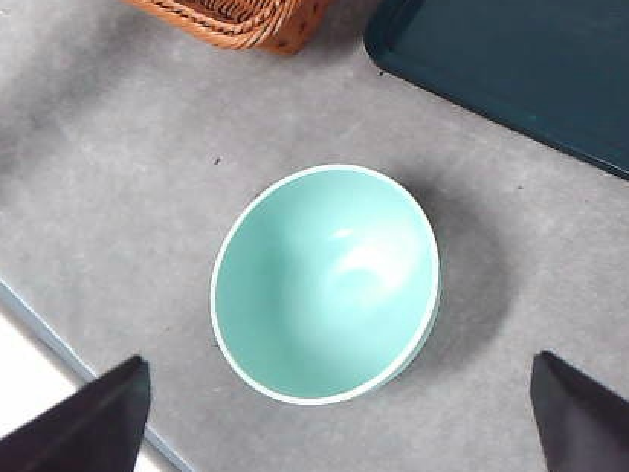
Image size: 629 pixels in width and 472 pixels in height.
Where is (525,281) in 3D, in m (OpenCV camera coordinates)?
(0.108, 0.023, 0.348)

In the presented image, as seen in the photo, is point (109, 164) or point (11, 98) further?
point (11, 98)

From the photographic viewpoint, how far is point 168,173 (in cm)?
46.8

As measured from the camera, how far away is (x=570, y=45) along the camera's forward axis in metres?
0.38

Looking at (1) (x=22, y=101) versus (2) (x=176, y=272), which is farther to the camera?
(1) (x=22, y=101)

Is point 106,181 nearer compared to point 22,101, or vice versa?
point 106,181

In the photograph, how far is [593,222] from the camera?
1.127 feet

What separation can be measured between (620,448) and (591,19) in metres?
0.34

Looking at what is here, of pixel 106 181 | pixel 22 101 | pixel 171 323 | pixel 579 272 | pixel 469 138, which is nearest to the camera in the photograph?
pixel 579 272

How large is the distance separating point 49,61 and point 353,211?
0.32m

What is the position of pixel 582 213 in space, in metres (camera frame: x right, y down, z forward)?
(0.137, -0.012, 0.347)

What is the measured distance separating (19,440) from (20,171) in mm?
474

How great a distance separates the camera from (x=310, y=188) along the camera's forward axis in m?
0.37

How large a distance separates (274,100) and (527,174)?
17.6cm

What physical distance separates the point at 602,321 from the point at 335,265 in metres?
0.14

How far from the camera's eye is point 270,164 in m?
0.44

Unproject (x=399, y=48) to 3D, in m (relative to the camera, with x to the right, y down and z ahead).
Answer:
(0.053, -0.117, 0.422)

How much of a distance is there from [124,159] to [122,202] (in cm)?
3.4

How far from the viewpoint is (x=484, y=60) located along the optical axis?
395 mm

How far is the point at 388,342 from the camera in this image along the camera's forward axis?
0.35m

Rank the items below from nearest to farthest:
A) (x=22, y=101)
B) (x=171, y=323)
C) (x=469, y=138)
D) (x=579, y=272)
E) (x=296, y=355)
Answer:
1. (x=579, y=272)
2. (x=296, y=355)
3. (x=469, y=138)
4. (x=171, y=323)
5. (x=22, y=101)

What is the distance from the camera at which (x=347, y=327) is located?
37.3cm

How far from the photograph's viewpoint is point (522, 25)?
39.2cm
